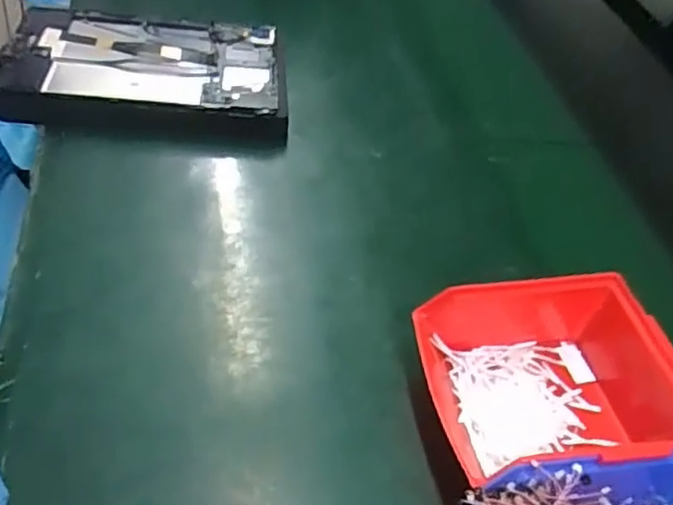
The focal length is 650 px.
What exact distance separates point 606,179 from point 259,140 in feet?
1.145

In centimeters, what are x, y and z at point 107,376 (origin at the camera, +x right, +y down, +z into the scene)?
(-14.1, 7.6, 39.1)

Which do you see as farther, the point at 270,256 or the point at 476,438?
the point at 270,256

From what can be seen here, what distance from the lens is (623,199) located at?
0.665 meters

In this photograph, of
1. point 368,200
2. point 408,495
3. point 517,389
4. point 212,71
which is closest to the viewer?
point 408,495

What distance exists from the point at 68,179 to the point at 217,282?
0.538 ft

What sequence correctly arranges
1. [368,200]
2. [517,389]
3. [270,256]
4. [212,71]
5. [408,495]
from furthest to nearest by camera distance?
[212,71], [368,200], [270,256], [517,389], [408,495]

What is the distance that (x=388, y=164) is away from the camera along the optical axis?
0.563 meters

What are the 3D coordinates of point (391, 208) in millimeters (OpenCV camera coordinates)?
(43, -34, 517)

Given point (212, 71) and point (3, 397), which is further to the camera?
point (212, 71)

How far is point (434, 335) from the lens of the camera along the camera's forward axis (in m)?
0.413

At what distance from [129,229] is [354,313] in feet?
0.583

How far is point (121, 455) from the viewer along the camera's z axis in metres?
0.355

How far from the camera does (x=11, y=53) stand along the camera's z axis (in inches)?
22.32

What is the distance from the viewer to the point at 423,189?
1.735 feet

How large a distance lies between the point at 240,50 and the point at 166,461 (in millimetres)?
412

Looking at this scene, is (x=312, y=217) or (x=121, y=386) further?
(x=312, y=217)

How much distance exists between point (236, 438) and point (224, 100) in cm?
30.8

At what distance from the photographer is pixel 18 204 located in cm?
66.5

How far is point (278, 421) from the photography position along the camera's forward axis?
38.4 centimetres

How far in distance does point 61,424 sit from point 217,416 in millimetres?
89

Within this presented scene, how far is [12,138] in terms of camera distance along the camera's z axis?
788 mm

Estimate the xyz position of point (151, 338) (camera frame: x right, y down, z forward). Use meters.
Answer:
(-0.121, 0.056, 0.415)
